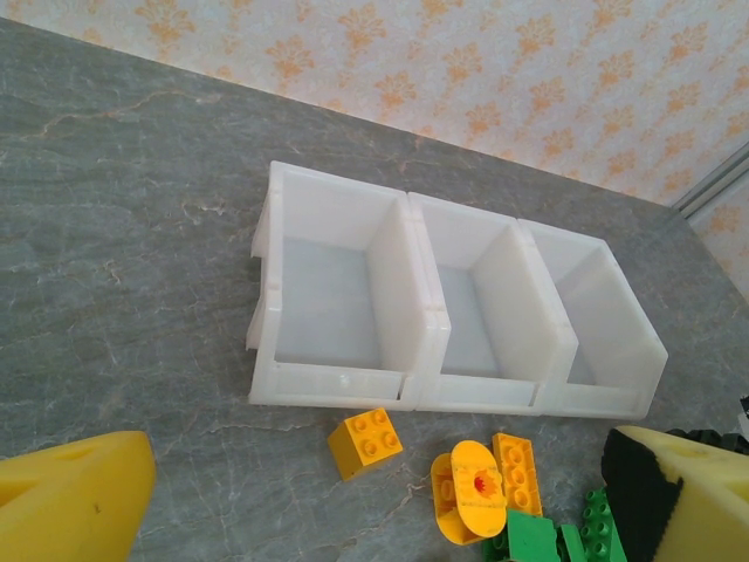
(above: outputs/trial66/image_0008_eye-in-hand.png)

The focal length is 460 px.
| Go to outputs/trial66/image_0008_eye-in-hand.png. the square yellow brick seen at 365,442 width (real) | 0.032 meters |
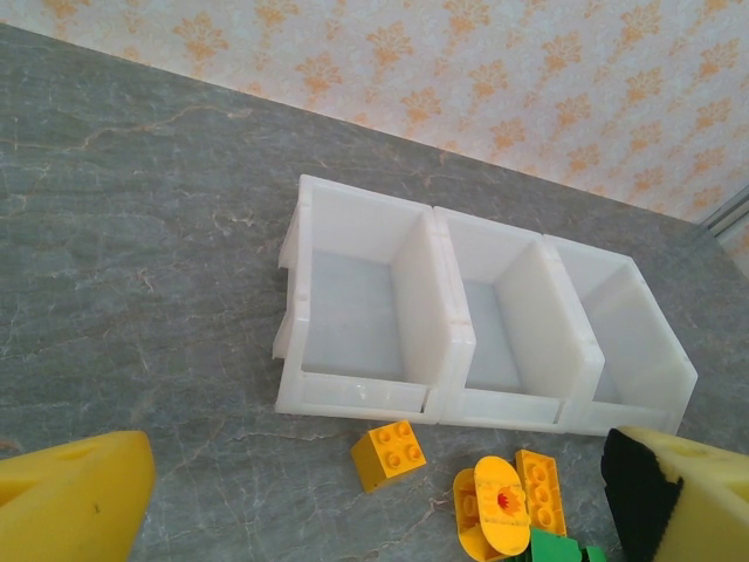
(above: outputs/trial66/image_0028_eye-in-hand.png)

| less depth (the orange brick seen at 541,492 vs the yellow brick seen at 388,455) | The yellow brick |
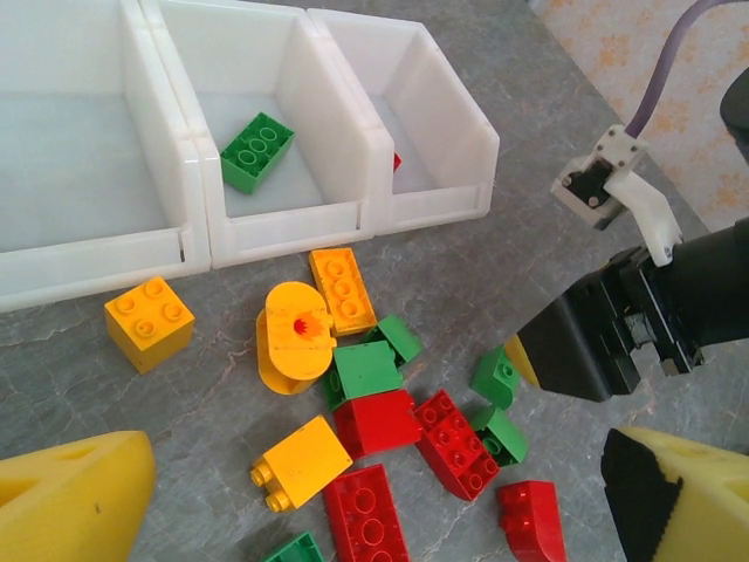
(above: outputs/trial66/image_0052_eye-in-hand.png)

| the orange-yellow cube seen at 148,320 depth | 0.233 meters |
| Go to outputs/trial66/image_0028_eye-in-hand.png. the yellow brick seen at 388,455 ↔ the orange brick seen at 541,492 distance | 0.143 meters |
